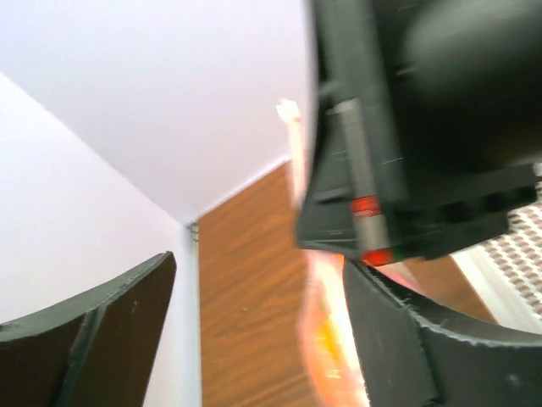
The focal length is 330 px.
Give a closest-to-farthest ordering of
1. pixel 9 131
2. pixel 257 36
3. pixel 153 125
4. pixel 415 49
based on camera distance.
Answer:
pixel 415 49 < pixel 9 131 < pixel 257 36 < pixel 153 125

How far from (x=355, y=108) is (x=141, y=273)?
0.088m

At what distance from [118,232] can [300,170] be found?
521 mm

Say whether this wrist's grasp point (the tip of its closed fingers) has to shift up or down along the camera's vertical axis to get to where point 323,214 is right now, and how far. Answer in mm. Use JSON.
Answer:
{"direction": "up", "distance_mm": 20}

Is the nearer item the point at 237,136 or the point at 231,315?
the point at 231,315

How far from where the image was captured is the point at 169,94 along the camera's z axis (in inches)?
25.54

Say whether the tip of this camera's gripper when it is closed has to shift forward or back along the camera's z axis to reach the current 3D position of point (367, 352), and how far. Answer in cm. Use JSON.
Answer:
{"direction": "back", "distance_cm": 3.4}

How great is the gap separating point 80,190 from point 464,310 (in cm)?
63.3

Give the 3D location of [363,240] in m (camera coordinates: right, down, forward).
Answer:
(0.025, 0.010, 0.094)

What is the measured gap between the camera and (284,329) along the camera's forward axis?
1.660 feet

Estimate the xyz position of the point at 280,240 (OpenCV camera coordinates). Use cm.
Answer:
(0.8, 6.5, 62.9)

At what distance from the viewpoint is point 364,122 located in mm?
87

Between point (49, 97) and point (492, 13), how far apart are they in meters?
0.734

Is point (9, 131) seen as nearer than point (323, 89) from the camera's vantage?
No

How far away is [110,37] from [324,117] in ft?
1.951

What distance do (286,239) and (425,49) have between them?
555mm

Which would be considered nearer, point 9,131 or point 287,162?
point 9,131

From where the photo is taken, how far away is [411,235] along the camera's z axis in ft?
0.286

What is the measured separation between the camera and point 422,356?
0.242 feet

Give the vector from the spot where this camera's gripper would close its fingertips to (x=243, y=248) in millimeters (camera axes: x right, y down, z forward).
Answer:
(-59, 61, 527)

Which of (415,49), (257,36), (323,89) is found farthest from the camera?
(257,36)

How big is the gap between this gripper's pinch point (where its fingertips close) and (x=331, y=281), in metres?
0.040

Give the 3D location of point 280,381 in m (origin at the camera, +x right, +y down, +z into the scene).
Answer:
(0.006, 0.245, 0.457)

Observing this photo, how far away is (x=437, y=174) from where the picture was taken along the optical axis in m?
0.087

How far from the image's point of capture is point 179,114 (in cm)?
67.7

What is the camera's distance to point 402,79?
82 millimetres

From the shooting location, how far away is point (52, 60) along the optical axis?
0.572 m
